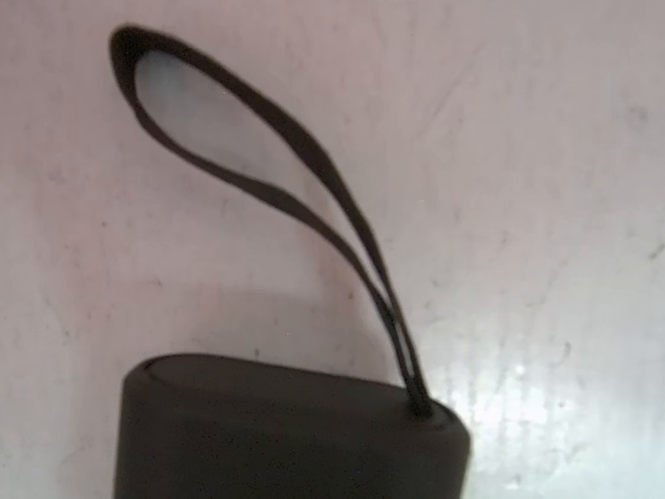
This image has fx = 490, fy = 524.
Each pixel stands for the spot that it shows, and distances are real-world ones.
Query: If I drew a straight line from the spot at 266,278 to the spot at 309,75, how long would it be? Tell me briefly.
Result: My estimate is 3.3 centimetres.
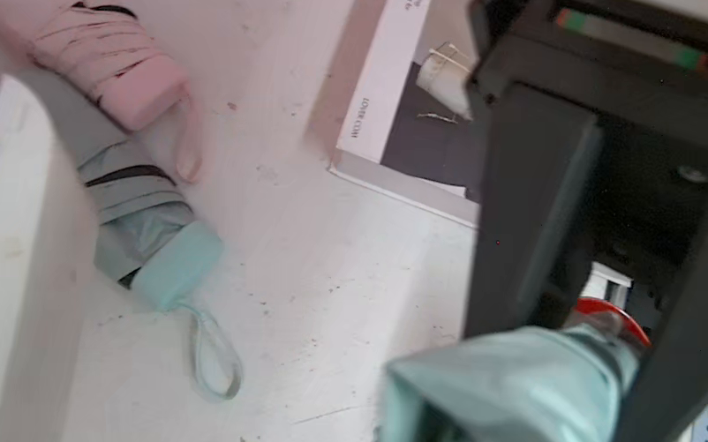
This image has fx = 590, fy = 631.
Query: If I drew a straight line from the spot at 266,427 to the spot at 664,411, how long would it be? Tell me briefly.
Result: My estimate is 32.9 centimetres.
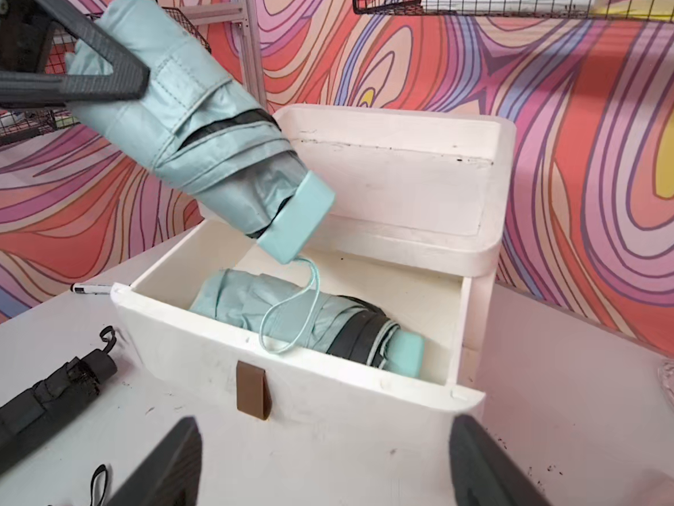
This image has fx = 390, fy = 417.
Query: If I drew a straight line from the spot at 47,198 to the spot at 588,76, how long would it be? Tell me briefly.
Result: My estimate is 84.5 centimetres.
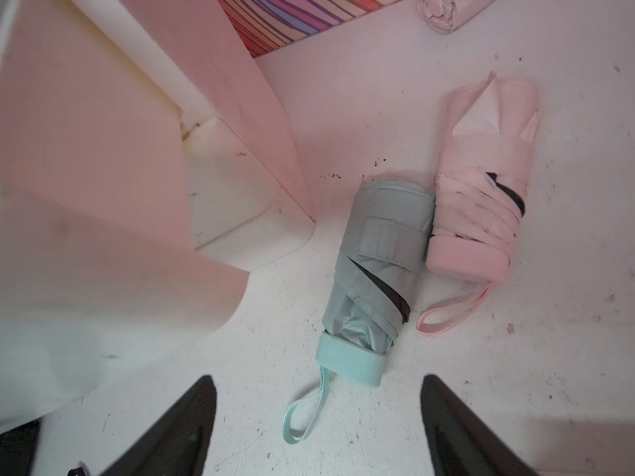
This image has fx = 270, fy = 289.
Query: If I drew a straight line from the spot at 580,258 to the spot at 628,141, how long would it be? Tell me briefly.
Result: My estimate is 10.0 centimetres.
